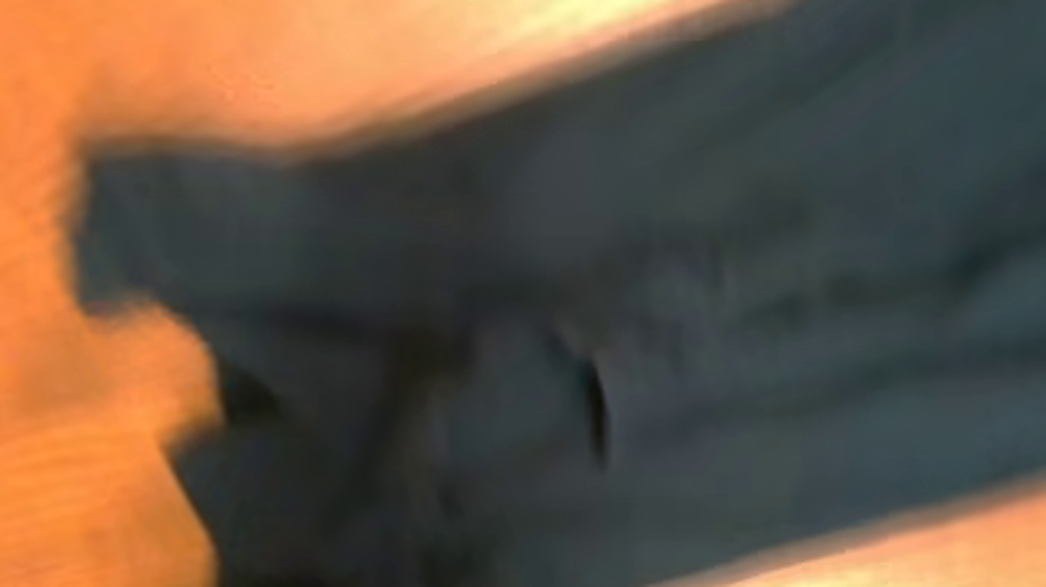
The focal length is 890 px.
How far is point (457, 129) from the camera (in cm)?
30.0
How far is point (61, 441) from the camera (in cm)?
32.3
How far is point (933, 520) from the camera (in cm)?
31.4
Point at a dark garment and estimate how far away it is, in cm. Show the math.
Pixel: (868, 259)
Edge pixels: (690, 42), (823, 532)
Apparent size = sqrt((823 - 690)^2 + (532 - 42)^2) = 508 px
Physical size: about 17.7 cm
Distance = focal length * physical size / apparent size = 890 * 17.7 / 508 = 31.0 cm
